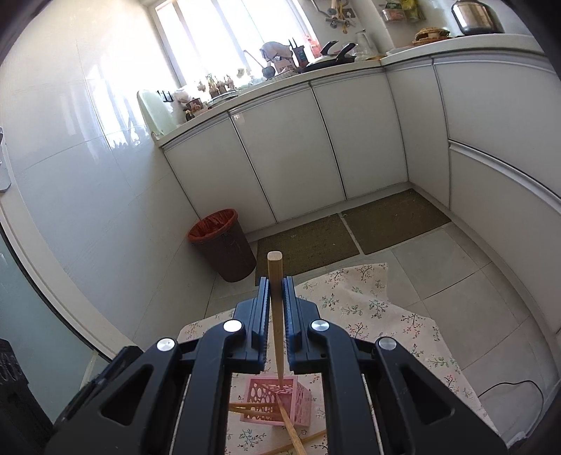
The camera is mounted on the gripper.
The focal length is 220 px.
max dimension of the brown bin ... 37 centimeters
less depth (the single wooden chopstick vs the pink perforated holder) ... the single wooden chopstick
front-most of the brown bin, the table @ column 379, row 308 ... the table
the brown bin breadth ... 22 centimeters
